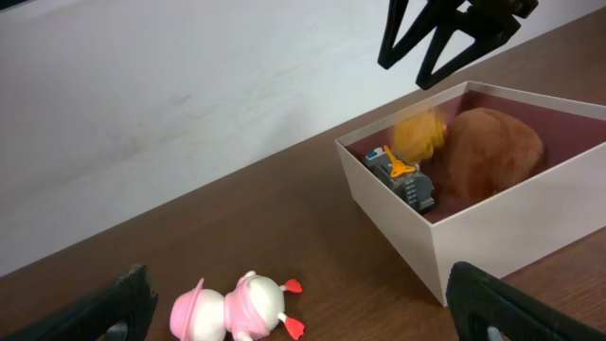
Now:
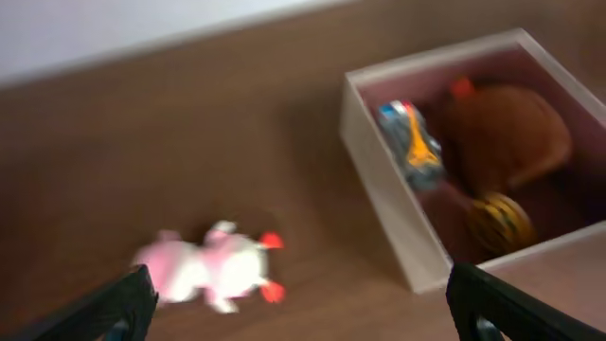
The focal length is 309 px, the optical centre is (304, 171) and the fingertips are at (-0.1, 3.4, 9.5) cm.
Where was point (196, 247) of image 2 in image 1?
[221, 296]
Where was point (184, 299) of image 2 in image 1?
[206, 339]
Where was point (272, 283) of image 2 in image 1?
[292, 319]
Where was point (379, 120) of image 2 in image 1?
[367, 164]
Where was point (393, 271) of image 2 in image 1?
[420, 292]
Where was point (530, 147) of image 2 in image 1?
[494, 143]
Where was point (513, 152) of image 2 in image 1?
[483, 152]
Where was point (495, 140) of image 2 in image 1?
[465, 149]
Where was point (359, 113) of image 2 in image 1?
[351, 162]
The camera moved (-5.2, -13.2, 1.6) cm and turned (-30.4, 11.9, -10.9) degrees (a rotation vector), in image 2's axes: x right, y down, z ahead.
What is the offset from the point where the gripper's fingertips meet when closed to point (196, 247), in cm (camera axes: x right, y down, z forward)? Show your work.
In image 1: (221, 296)
Lens distortion: small
Corrected for the turn = (221, 296) rotated by (30.4, -11.9, 10.9) degrees = (145, 104)
Shift in y = 104 - 247 = -143 px
Pixels from centre = 104 - 171 = -67 px
Depth = (focal length * move down - pixels from centre * move ahead) / shift = (309 * (-13.2) - (-67) * 1.6) / (-143) = (-4078.8 - (-107.2)) / (-143) = -3971.6 / (-143) = 27.8 cm
Right of the camera = (x - centre x) * depth / focal length = (196 - 304) * 27.8 / 309 = -9.7 cm
Down from the camera = (y - centre y) * depth / focal length = (247 - 171) * 27.8 / 309 = 6.8 cm
From the fingertips = (right, down, depth) - fingertips = (-9.7, 6.8, 27.8) - (-0.1, 3.4, 9.5) = (-9.6, 3.4, 18.3) cm
Between the fingers? no
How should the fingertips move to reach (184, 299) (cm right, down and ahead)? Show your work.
In image 1: (206, 339)
Lens distortion: small
Corrected for the turn = (206, 339) rotated by (30.4, -11.9, 10.9) degrees = (130, 141)
Shift in y = 141 - 299 = -158 px
Pixels from centre = 141 - 171 = -30 px
Depth = (focal length * move down - pixels from centre * move ahead) / shift = (309 * (-13.2) - (-30) * 1.6) / (-158) = (-4078.8 - (-48)) / (-158) = -4030.8 / (-158) = 25.5 cm
Right of the camera: about -10.0 cm
Down from the camera: about 10.7 cm
From the fingertips = (right, down, depth) - fingertips = (-10.0, 10.7, 25.5) - (-0.1, 3.4, 9.5) = (-9.9, 7.3, 16.0) cm
Between the fingers? no
